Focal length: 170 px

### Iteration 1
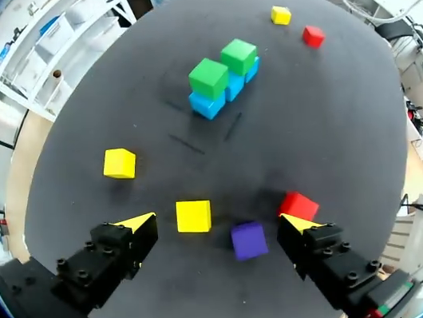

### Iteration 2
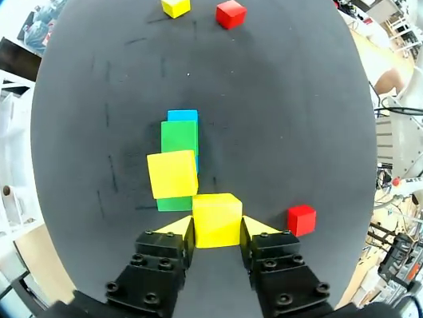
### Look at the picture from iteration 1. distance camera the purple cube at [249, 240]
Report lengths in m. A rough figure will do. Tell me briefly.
Maybe 0.14 meters.

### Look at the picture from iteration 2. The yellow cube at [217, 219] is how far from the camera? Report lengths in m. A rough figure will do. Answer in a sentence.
I'd say 0.10 meters.

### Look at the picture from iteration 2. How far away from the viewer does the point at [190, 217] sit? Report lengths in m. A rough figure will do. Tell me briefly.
Close to 0.11 meters.

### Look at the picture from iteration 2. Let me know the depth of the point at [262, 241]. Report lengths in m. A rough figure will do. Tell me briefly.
Estimated at 0.08 meters.

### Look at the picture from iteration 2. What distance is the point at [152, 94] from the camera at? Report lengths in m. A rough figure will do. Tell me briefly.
Roughly 0.19 meters from the viewpoint.

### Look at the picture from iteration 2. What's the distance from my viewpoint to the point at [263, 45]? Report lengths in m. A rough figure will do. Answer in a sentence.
It's 0.19 meters away.

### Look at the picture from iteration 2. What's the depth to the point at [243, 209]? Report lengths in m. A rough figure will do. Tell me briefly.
Looks like 0.21 meters.

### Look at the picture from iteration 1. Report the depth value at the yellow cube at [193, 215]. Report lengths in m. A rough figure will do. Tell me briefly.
Roughly 0.15 meters.

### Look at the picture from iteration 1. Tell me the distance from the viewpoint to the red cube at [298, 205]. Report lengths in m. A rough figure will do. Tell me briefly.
Roughly 0.14 meters from the viewpoint.

